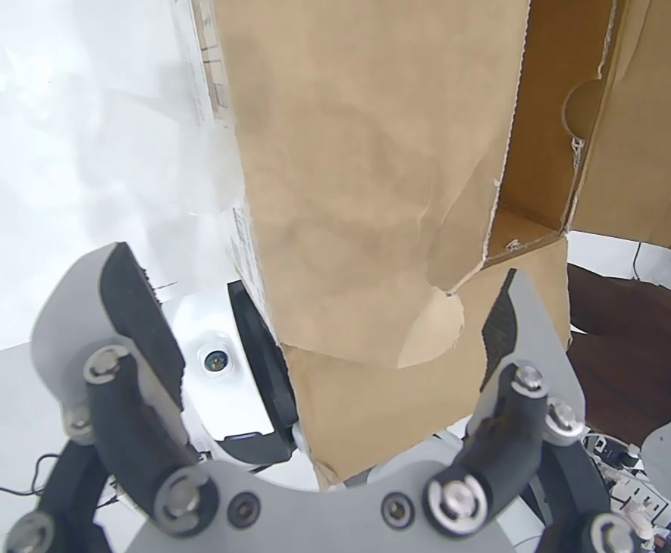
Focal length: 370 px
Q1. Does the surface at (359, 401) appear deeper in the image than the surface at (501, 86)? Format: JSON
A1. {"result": true}

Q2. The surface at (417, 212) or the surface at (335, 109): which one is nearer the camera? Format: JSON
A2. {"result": "surface at (335, 109)"}

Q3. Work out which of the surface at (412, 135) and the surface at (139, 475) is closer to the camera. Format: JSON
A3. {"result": "surface at (139, 475)"}

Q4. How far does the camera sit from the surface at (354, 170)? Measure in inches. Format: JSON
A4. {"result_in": 5.5}

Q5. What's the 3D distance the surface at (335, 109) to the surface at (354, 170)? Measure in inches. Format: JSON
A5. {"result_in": 0.9}

